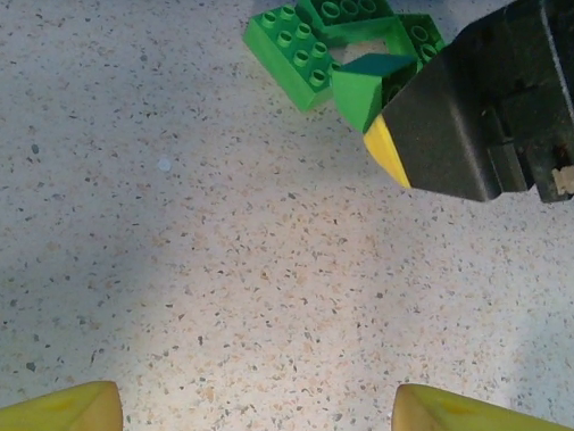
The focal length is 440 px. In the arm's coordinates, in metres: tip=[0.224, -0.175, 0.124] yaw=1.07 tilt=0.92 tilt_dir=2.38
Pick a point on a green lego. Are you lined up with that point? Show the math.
Green lego: at (279, 38)
Spot straight below the gripper: (172, 420)
Error right in the image: about 0.042 m
Error up in the image: about 0.212 m
Image right, in the arm's axes = (cos(yaw), sin(yaw)) = (cos(1.07), sin(1.07)) = (0.480, 0.877)
Image up, in the arm's axes = (-sin(yaw), cos(yaw)) = (-0.877, 0.480)
Move = error right * image right + error up * image up = 0.042 * (0.480, 0.877) + 0.212 * (-0.877, 0.480) = (-0.166, 0.139) m
New position = tip + move = (0.224, -0.175) + (-0.166, 0.139) = (0.058, -0.036) m
Distance to move = sqrt((-0.166)^2 + 0.139^2) = 0.217 m
Lined up (within 0.02 m)? 0.217 >= 0.02, so no
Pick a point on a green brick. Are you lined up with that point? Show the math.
Green brick: at (347, 15)
Spot straight below the gripper: (172, 420)
Error right in the image: about 0.091 m
Error up in the image: about 0.250 m
Image right, in the arm's axes = (cos(yaw), sin(yaw)) = (cos(1.07), sin(1.07)) = (0.480, 0.877)
Image up, in the arm's axes = (-sin(yaw), cos(yaw)) = (-0.877, 0.480)
Move = error right * image right + error up * image up = 0.091 * (0.480, 0.877) + 0.250 * (-0.877, 0.480) = (-0.176, 0.200) m
New position = tip + move = (0.224, -0.175) + (-0.176, 0.200) = (0.048, 0.025) m
Distance to move = sqrt((-0.176)^2 + 0.200^2) = 0.266 m
Lined up (within 0.02 m)? 0.266 >= 0.02, so no
